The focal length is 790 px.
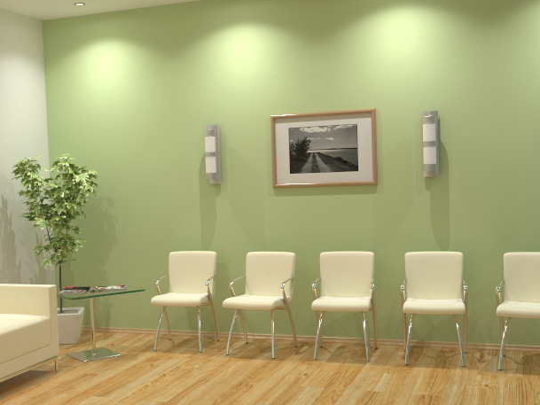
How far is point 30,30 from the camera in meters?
8.09

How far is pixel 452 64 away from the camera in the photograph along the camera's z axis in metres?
7.10

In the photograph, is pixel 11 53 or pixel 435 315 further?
pixel 11 53

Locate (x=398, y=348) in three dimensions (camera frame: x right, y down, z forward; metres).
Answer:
(1.15, 1.32, 7.20)

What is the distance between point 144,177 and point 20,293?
199cm

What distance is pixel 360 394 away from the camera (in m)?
5.73

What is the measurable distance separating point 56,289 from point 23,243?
1527mm

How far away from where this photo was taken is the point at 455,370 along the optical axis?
6378mm

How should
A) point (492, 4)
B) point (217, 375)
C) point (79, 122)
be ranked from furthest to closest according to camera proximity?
1. point (79, 122)
2. point (492, 4)
3. point (217, 375)

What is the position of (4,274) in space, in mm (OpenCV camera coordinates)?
(-2613, 708, 7552)

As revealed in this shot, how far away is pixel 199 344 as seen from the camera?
7190 mm

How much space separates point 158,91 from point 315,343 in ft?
9.67

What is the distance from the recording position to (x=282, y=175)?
7593 millimetres

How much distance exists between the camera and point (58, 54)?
826cm

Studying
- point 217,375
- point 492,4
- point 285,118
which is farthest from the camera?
point 285,118

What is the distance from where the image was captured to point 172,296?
7.33 meters

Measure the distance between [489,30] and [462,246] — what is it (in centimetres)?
189

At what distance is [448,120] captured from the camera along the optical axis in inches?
281

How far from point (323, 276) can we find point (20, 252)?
121 inches

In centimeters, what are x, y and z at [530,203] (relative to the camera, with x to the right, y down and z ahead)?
(222, 1, 696)

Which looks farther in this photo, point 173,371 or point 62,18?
point 62,18

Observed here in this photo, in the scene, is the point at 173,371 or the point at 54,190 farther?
the point at 54,190

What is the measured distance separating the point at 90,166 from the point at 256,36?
2227mm
